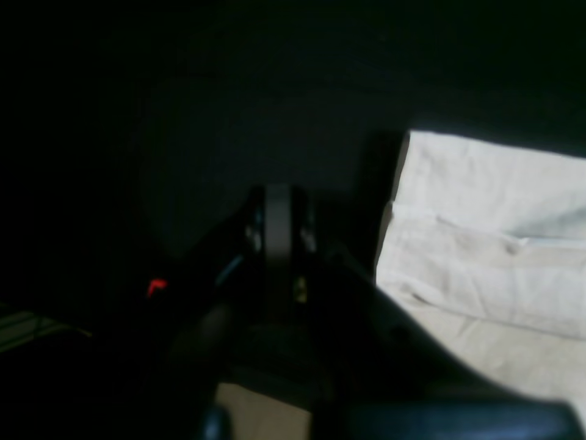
So how far away from us is the spot seen at [518, 245] in this picture?

8 inches.

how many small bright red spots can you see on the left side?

There is one small red spot.

Checking: how far is the spot at [309, 62] from my camera right now?

10 inches.

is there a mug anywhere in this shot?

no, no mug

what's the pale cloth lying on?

a dark, almost black surface

